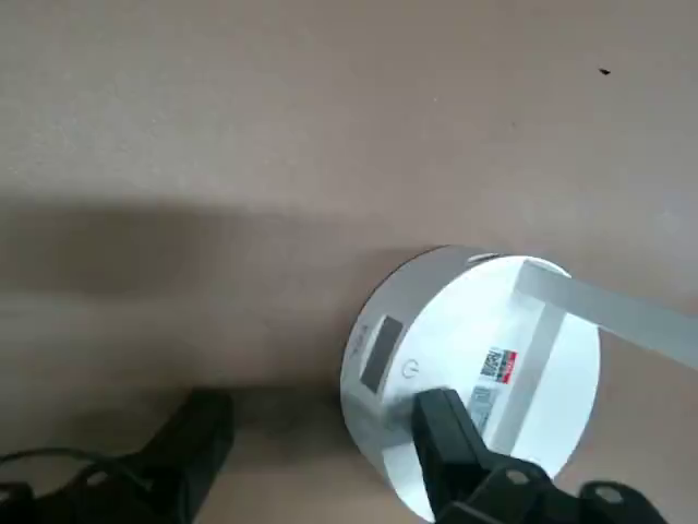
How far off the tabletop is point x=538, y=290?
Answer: Its height is 44 millimeters.
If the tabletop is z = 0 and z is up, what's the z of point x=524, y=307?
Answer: It's 34 millimeters up.
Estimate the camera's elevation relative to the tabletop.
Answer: The camera is at 160 millimeters.
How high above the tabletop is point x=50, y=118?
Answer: Its height is 0 millimeters.
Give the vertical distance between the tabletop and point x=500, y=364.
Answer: It's 27 millimeters up.
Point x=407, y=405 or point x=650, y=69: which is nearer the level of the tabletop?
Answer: Point x=650, y=69 is lower.
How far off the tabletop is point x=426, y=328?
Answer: Its height is 37 millimeters.
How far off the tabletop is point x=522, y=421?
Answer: It's 35 millimeters up.
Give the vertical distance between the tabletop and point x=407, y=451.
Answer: It's 36 millimeters up.
